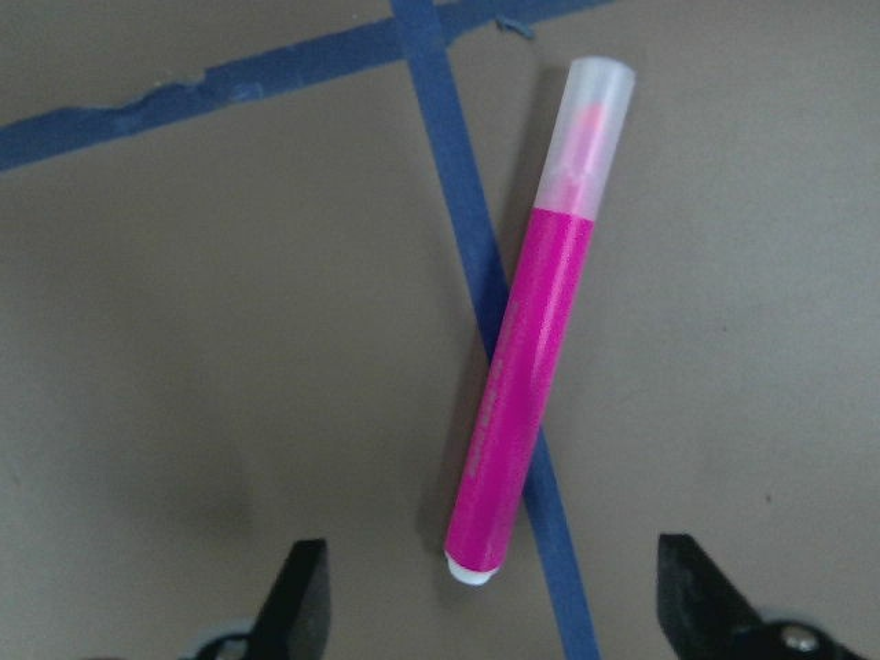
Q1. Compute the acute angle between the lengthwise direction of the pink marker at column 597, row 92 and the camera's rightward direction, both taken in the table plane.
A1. 76 deg

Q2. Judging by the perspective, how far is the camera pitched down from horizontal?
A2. 79 deg

